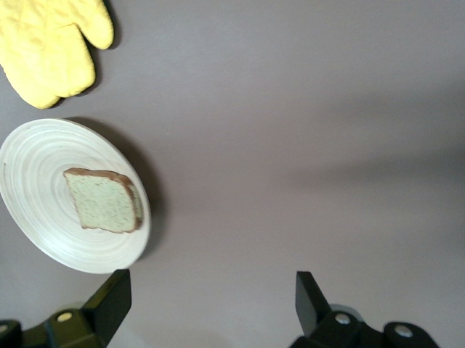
With the gripper as reference, the yellow oven mitt sits to the left.
With respect to the gripper tips, the lateral displacement of the bread is 0.197 meters to the left.
Measured along the approach axis, the fingertips are short of the bread by 0.297 meters.
The distance from the camera to the yellow oven mitt is 0.410 meters.
For pointing at the yellow oven mitt, the required shift in the wrist image is up.
